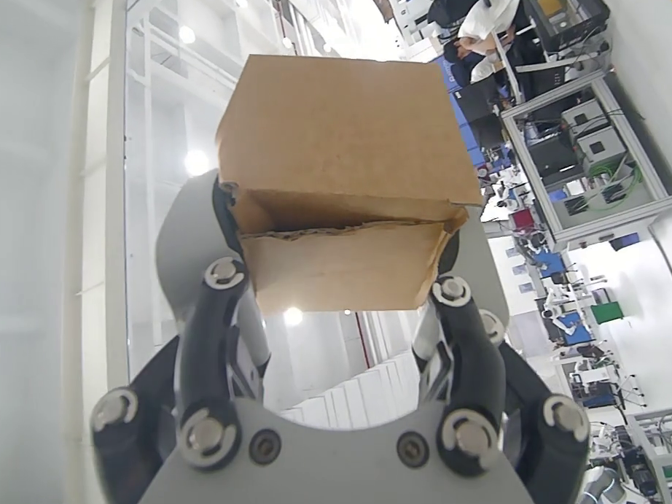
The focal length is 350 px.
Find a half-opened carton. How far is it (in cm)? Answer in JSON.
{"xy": [348, 176], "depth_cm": 10.1}
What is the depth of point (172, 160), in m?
6.277
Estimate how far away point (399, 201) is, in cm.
9.8
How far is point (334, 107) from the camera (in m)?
0.122
